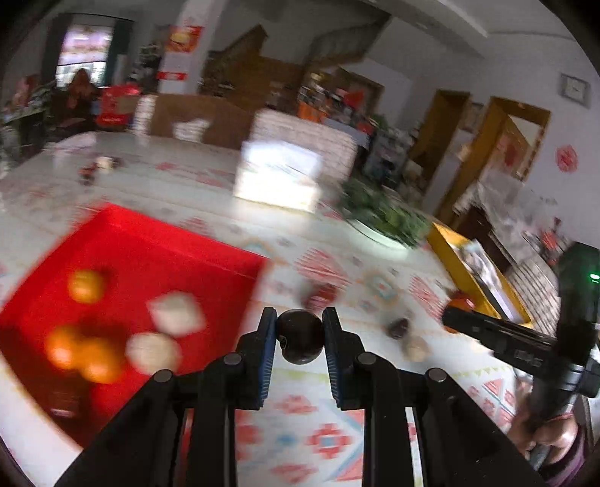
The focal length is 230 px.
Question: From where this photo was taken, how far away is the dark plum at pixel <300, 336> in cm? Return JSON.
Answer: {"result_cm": 10.5}

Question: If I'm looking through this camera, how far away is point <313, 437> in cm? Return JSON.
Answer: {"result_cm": 13.4}

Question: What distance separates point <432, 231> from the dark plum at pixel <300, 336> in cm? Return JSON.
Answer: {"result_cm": 53.3}

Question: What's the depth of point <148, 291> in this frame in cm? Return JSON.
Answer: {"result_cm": 18.9}

